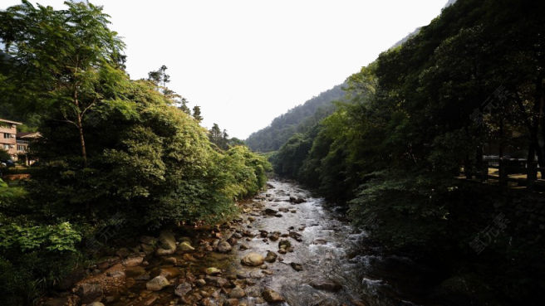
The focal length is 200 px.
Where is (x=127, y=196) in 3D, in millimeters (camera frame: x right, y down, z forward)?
(-5419, 1615, 7336)

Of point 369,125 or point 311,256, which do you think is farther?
point 369,125

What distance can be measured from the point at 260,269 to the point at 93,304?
5.30 m

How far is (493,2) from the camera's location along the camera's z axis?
6523 mm

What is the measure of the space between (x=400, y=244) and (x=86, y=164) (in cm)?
1195

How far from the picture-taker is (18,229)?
17.2ft

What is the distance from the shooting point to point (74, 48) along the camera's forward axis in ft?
20.4

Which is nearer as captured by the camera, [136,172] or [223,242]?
[136,172]

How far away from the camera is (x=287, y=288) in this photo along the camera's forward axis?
7043 mm

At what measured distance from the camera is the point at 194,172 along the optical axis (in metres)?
10.0

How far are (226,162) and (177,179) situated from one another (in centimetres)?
450

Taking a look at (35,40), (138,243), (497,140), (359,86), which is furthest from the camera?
(359,86)

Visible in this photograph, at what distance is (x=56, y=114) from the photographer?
7871 mm

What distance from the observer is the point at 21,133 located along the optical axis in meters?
31.7

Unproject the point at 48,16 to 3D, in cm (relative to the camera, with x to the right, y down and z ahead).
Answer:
(-682, -417, 598)

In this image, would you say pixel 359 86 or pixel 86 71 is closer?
pixel 86 71

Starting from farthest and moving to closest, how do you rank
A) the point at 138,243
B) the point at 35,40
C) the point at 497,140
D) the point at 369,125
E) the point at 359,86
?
1. the point at 359,86
2. the point at 369,125
3. the point at 138,243
4. the point at 497,140
5. the point at 35,40

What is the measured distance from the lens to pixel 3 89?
551 cm

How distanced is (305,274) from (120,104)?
9765mm

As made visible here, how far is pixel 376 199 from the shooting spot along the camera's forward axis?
8.30m

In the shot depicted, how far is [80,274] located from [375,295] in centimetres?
966

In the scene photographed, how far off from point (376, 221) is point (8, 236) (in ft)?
38.6

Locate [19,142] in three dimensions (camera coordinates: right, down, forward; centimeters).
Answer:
(-3885, -166, 3014)
